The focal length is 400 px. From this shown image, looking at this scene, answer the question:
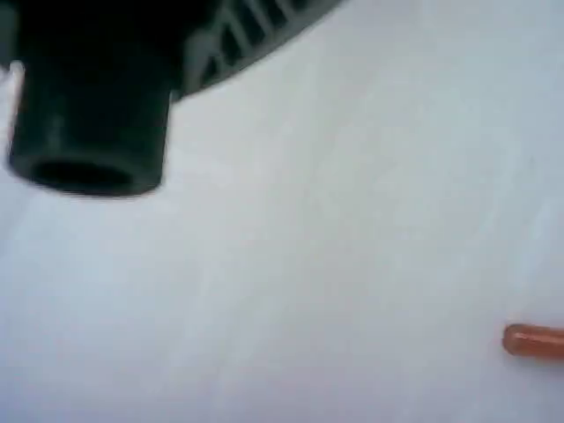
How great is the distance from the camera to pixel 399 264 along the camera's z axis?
0.270 m

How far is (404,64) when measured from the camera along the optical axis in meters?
0.260

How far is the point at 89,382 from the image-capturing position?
280 mm

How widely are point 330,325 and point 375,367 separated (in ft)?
0.138

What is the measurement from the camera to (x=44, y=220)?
0.896ft

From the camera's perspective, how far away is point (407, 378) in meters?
0.275

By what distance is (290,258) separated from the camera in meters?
0.271

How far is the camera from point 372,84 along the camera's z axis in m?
0.261

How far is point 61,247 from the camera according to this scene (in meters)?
0.274

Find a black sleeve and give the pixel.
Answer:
(89, 123)

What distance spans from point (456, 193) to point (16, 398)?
0.337m

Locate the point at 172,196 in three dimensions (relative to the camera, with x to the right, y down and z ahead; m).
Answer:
(-0.070, -0.006, 0.270)

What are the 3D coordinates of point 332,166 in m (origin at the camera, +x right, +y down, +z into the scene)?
(0.037, -0.026, 0.266)

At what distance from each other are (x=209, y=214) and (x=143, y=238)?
4.8 centimetres

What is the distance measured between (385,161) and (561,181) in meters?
0.115
